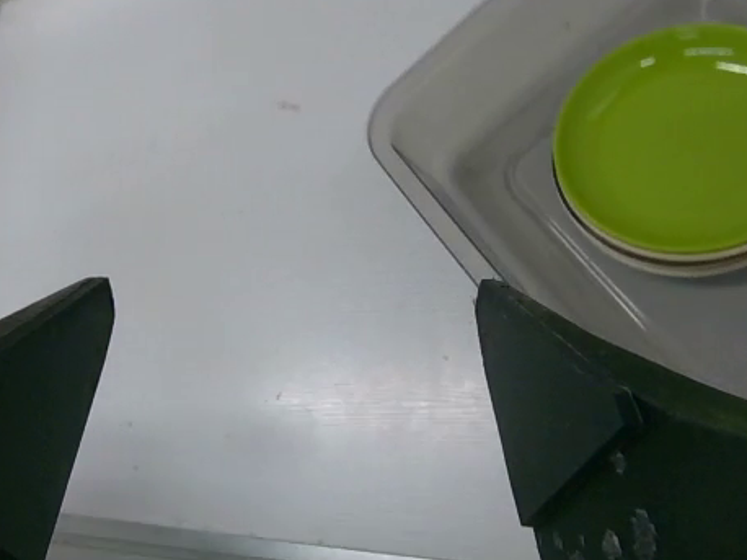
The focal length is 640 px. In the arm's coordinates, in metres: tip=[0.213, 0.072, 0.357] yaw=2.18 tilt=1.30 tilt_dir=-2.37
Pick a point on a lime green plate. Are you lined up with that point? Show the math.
Lime green plate: at (687, 144)
Where the gripper would land if lowered vertically: (563, 413)
Gap right in the picture ≈ 0.104 m
Gap up in the picture ≈ 0.154 m
Picture right, in the arm's axes = (cos(yaw), sin(yaw)) = (cos(2.18), sin(2.18)) = (-0.572, 0.820)
Picture up, in the arm's axes = (-sin(yaw), cos(yaw)) = (-0.820, -0.572)
Move = gap right × picture right + gap up × picture up = 0.104 × (-0.572, 0.820) + 0.154 × (-0.820, -0.572) = (-0.186, -0.003) m
New position = tip + move = (0.213, 0.072) + (-0.186, -0.003) = (0.027, 0.069) m
Distance to move = √((-0.186)² + (-0.003)²) = 0.186 m
Lined up (within 0.02 m)? 0.186 ≥ 0.02, so no
